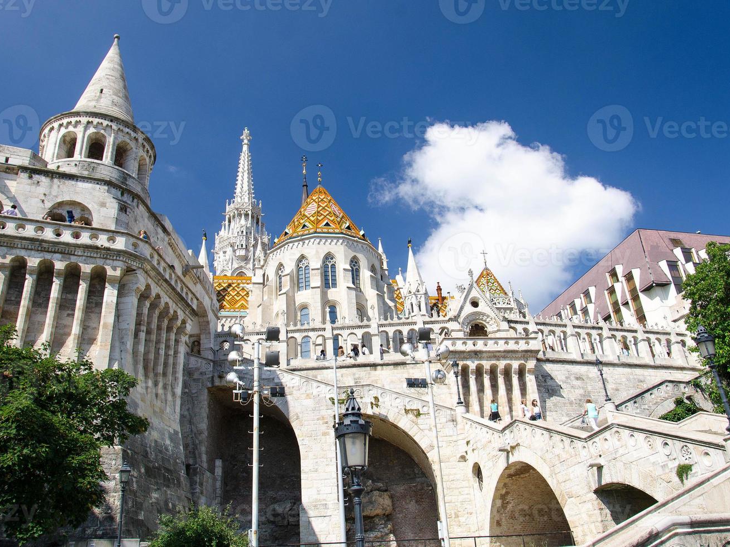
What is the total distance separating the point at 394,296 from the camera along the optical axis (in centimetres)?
5037

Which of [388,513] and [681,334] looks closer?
[388,513]

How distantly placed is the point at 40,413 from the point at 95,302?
833 centimetres

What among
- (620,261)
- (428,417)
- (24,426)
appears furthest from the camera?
(620,261)

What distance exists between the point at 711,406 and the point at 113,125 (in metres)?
31.8

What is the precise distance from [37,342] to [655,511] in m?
18.5

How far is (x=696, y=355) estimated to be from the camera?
1479 inches

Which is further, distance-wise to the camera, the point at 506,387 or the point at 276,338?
the point at 506,387

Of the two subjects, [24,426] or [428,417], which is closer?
[24,426]

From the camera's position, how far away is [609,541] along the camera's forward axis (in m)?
11.2

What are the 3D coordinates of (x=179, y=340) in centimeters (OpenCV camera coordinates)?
(-810, 291, 2514)

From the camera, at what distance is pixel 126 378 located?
1560 centimetres

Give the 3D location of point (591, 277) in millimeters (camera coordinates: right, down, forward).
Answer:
(24756, 408, 64080)

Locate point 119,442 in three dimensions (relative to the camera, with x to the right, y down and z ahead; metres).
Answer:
(-7.48, 5.14, 17.54)

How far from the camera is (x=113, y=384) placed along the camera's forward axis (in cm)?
1622

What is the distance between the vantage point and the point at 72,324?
19915 mm

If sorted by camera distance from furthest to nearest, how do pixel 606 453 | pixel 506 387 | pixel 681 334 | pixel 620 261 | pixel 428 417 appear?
pixel 620 261 → pixel 681 334 → pixel 506 387 → pixel 428 417 → pixel 606 453

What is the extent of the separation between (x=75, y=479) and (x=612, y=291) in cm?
5584

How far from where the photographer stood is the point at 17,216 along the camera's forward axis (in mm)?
20670

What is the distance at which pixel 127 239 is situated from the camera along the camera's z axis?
21361 mm

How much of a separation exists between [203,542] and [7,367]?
6.90 m

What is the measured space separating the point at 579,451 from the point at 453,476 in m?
7.24

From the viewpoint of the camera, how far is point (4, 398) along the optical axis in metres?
13.2
